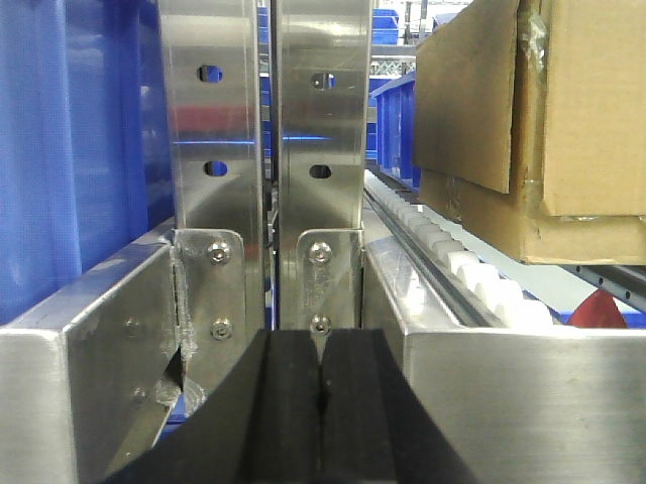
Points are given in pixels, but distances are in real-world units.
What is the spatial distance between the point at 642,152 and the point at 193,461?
0.338 metres

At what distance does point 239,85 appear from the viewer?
0.247 meters

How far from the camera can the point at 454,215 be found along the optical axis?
0.383 m

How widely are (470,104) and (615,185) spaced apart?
110mm

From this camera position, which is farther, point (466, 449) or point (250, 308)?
point (250, 308)

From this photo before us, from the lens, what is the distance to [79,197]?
0.732ft

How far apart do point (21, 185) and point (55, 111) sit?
0.107ft

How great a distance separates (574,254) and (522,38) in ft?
0.467

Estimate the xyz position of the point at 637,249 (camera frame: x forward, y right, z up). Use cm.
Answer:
(33.9, 22.0, -2.0)

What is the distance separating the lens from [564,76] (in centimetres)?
30.4

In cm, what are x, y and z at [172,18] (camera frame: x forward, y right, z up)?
(23.5, -6.5, 9.4)

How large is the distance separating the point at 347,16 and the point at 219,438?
19.8cm

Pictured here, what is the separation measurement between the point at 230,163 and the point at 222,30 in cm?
6.4

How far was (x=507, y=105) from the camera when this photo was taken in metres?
0.339

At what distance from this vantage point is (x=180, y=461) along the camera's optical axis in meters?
0.064

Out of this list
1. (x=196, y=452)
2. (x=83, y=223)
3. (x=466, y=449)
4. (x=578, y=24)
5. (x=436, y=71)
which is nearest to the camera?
(x=196, y=452)

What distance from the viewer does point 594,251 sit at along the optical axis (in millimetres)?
328

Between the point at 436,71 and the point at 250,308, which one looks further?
the point at 436,71

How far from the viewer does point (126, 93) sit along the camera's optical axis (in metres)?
0.292

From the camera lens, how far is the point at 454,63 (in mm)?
405

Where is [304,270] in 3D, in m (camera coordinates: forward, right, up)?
(0.284, -0.004, -0.029)

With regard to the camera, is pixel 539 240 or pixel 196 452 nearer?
pixel 196 452

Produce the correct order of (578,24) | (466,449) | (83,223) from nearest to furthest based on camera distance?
1. (466,449)
2. (83,223)
3. (578,24)
